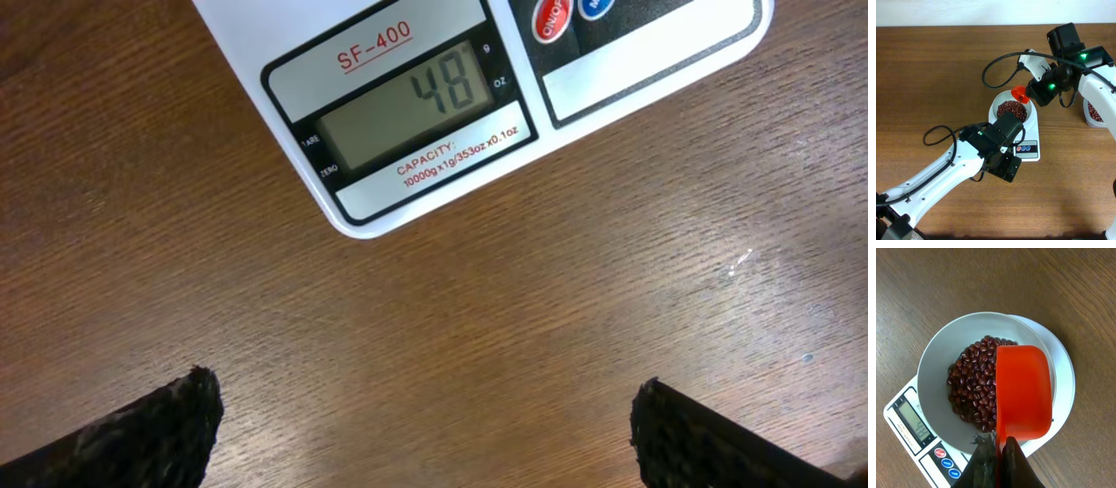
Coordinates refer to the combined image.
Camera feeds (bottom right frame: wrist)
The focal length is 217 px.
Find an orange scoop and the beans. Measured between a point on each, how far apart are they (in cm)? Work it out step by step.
Orange scoop: pixel (1023, 392), depth ~ 10.8 cm
Beans: pixel (972, 381), depth ~ 21.9 cm
Difference in the image plane ~ 4.0 cm
Depth difference = 21.9 - 10.8 = 11.1 cm
Total distance = sqrt(difference in the image plane**2 + depth difference**2) = sqrt(4.0**2 + 11.1**2) = 11.8 cm
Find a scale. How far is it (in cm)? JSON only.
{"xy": [911, 423], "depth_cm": 26.4}
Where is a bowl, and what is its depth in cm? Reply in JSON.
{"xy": [935, 362], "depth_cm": 20.5}
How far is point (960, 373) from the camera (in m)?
0.224
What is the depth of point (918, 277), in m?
0.293
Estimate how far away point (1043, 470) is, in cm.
24.9
